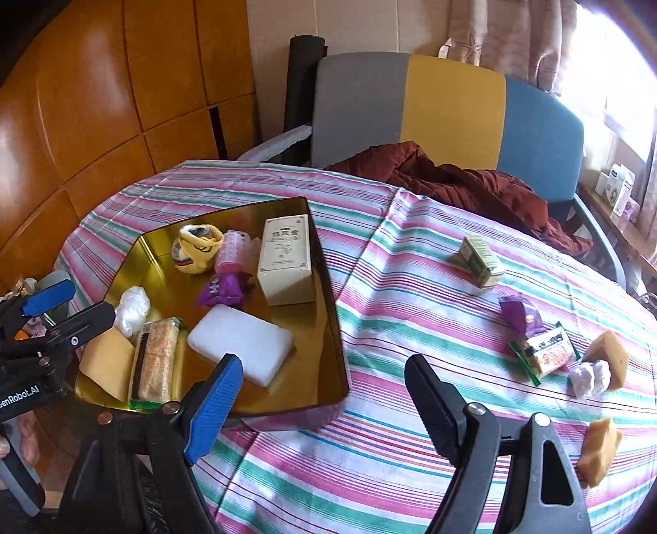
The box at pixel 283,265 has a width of 5 cm.
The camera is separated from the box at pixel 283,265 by 25 cm.
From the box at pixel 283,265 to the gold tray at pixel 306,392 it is 12 cm.
